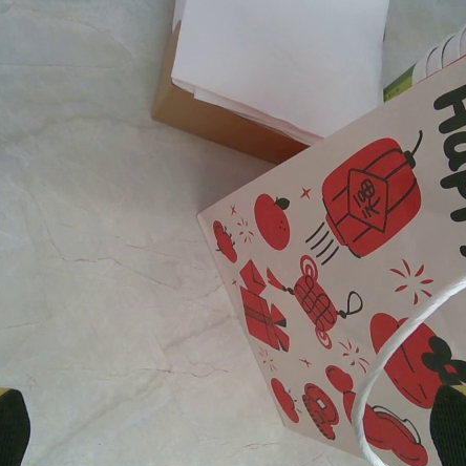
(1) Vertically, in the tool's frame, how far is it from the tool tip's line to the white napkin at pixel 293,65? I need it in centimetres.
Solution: up 6.3 cm
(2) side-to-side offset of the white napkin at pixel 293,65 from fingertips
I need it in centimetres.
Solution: right 5.8 cm
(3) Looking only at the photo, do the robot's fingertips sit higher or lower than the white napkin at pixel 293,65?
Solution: lower
